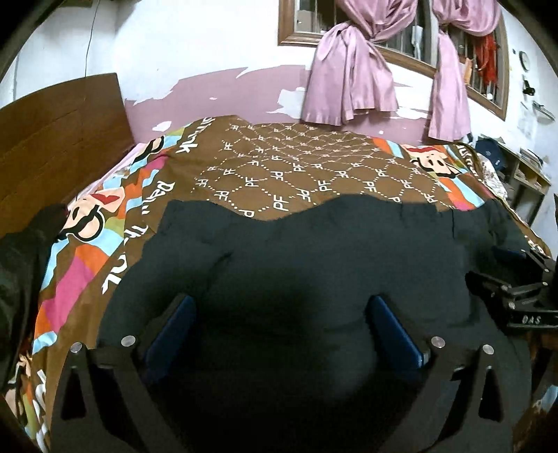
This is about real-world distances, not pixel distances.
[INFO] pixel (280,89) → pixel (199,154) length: 58.2 centimeters.
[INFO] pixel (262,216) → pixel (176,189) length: 26.4 centimeters.
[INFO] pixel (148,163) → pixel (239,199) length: 51.9 centimeters.
